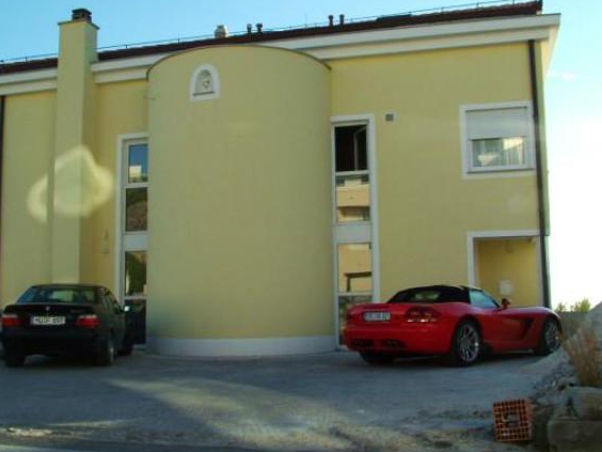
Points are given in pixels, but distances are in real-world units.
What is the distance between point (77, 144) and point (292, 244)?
246 inches

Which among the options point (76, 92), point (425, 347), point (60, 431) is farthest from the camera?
point (76, 92)

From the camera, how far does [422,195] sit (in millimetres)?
15854

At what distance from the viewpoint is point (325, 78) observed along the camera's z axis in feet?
53.5

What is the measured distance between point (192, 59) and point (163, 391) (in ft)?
27.5

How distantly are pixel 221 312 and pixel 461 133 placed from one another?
638 cm

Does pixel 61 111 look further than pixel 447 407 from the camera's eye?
Yes

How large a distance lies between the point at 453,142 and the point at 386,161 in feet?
4.81

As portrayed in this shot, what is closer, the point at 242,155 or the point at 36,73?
the point at 242,155

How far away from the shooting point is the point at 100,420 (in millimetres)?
7256

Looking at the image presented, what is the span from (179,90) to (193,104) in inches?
19.9

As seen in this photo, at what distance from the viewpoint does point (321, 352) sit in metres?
15.1

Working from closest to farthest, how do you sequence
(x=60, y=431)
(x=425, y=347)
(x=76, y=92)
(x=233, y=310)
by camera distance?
(x=60, y=431) → (x=425, y=347) → (x=233, y=310) → (x=76, y=92)

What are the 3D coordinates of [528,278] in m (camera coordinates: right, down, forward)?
(5.36, 1.23, 17.33)

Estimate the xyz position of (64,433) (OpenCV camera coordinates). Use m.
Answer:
(-2.20, 1.93, 6.81)

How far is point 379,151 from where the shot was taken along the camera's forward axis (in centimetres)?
1621

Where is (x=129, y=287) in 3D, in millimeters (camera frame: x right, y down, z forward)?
(-4053, 1465, 17380)

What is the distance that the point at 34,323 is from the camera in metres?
11.8

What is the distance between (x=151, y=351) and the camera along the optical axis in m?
15.4

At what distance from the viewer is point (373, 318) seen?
11.2m

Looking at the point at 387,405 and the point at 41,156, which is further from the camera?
the point at 41,156

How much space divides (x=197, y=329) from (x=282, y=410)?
7093mm

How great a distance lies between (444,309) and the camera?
10.9m
